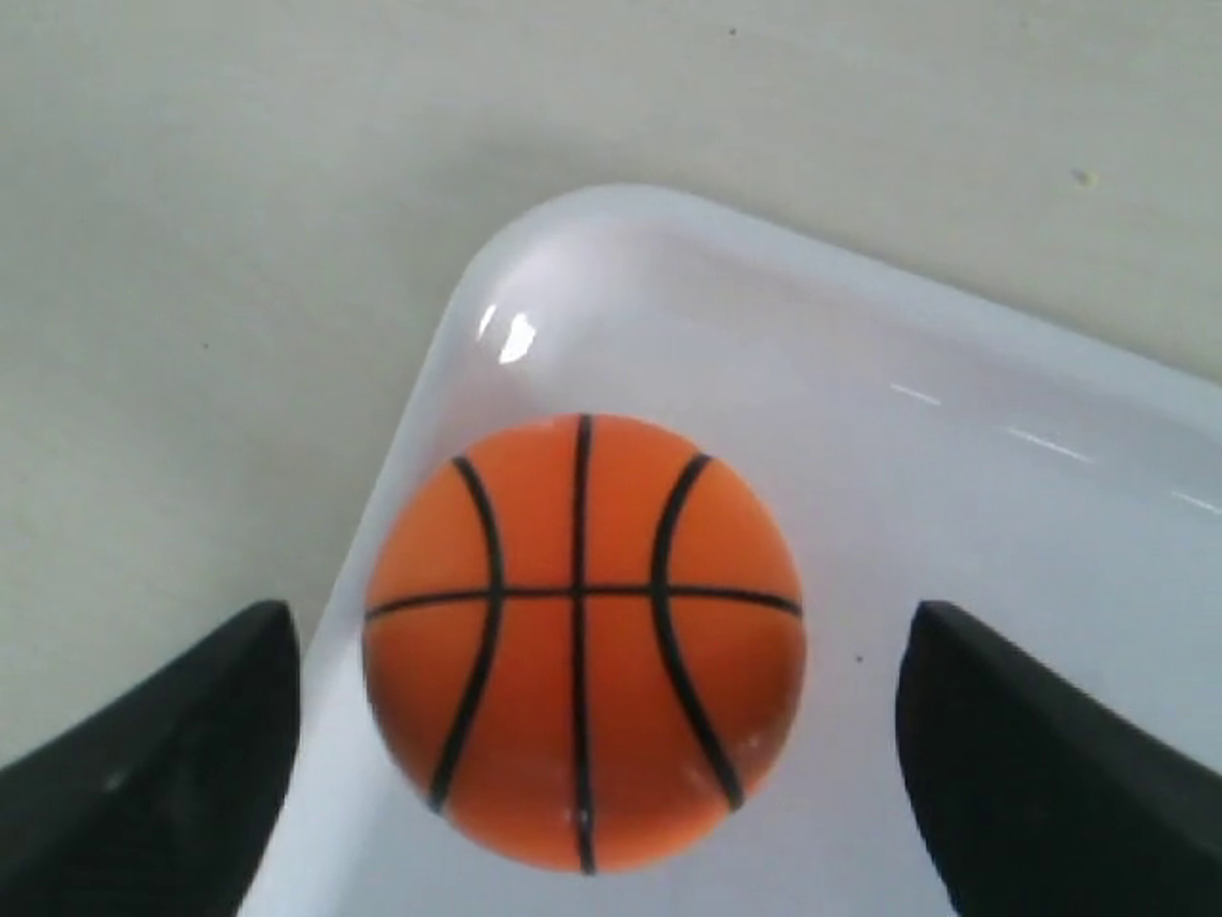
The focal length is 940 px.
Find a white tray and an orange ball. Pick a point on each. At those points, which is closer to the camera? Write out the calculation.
White tray: pixel (940, 444), depth ≈ 14.6 cm
Orange ball: pixel (587, 635), depth ≈ 10.3 cm
Compare the depths: 10.3 < 14.6
Answer: orange ball
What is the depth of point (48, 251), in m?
0.183
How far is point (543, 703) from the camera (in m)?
0.102
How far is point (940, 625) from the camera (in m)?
0.110
